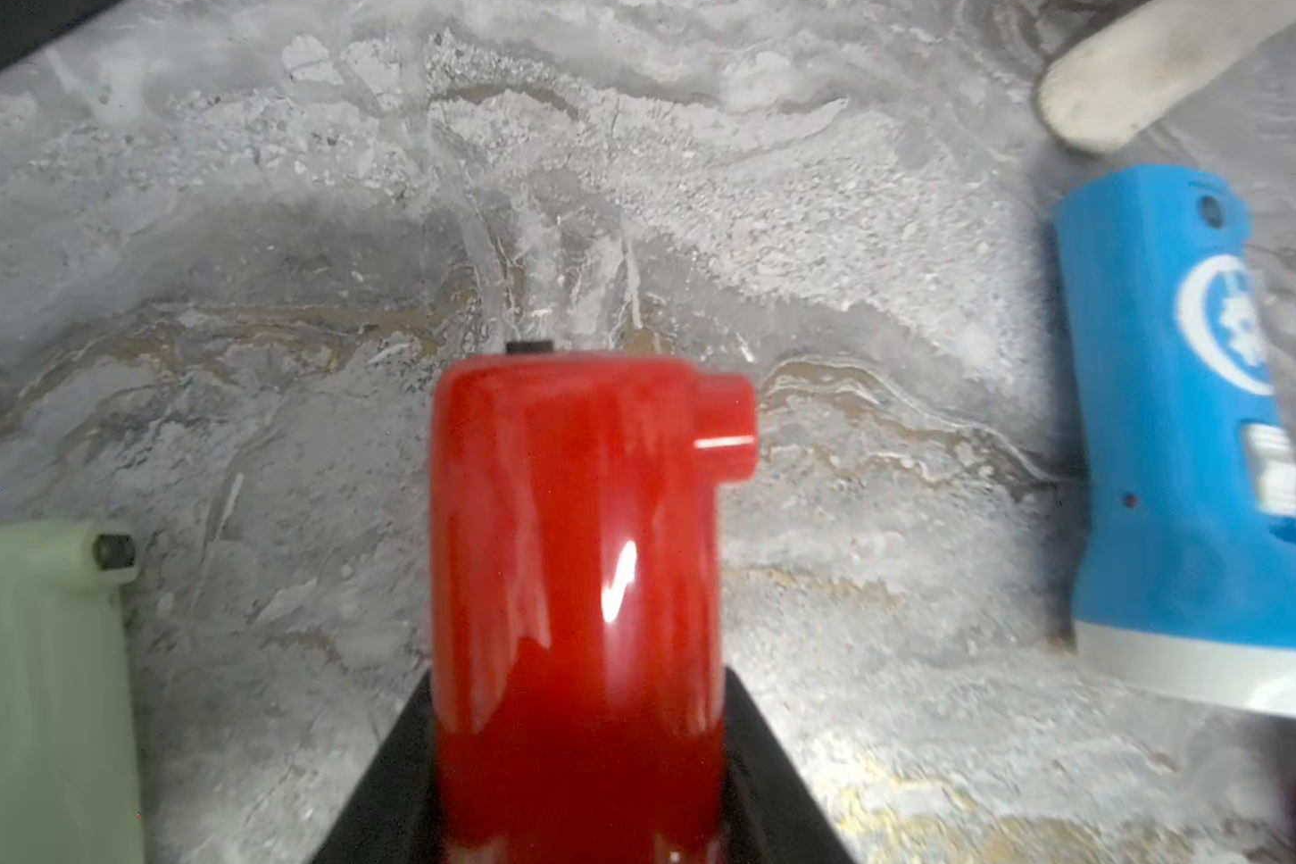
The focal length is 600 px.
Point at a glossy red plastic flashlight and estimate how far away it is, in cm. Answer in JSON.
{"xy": [583, 447], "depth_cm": 6.5}
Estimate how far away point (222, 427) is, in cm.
14.0
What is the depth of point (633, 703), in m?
0.064
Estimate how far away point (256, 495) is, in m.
0.139
